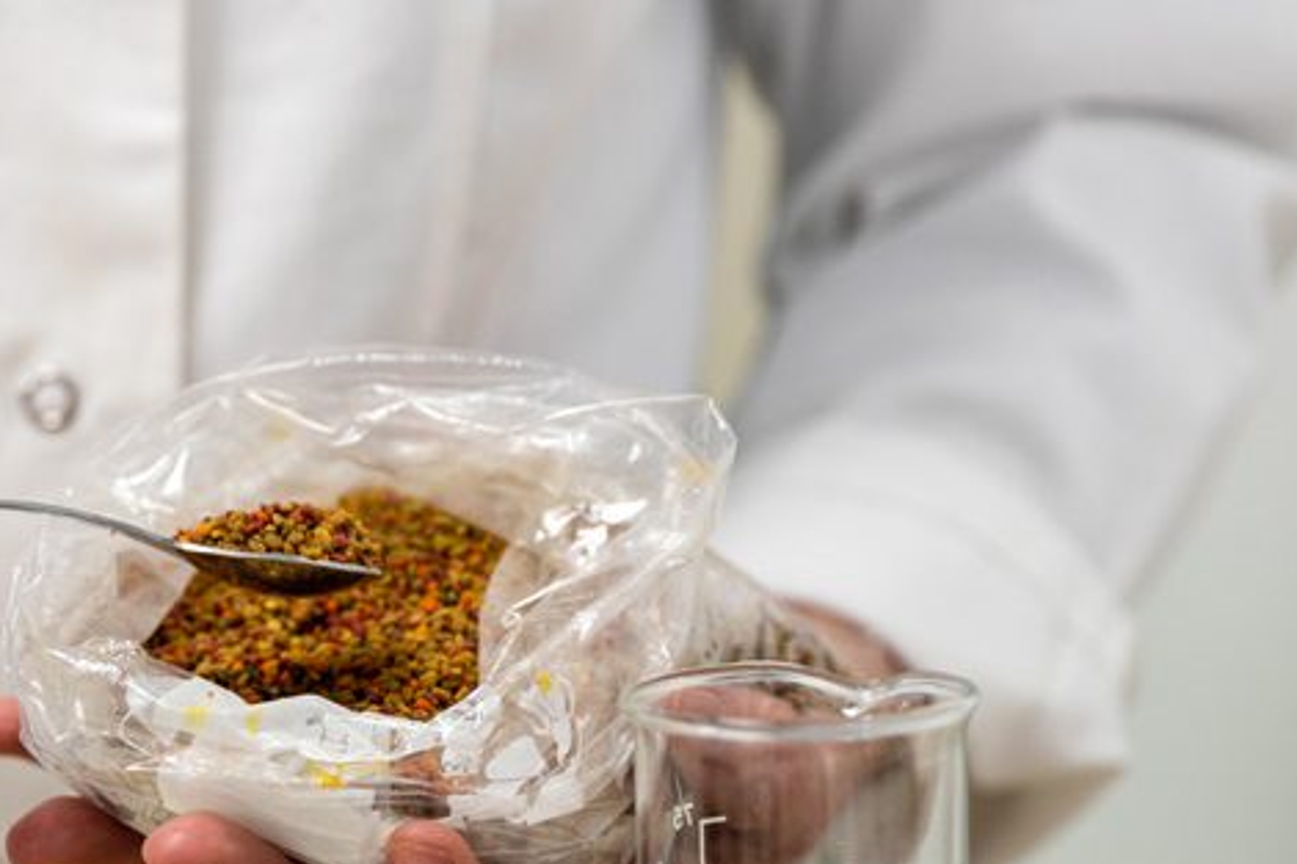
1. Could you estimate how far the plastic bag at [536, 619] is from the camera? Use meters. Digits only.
0.520
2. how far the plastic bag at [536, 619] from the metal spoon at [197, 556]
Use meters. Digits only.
0.054
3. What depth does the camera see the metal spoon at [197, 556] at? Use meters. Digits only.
0.536
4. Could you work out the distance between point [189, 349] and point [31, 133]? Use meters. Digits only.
0.045
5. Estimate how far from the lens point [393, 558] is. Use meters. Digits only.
0.547
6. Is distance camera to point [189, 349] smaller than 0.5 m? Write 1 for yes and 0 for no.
0
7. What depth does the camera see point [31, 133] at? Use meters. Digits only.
0.576
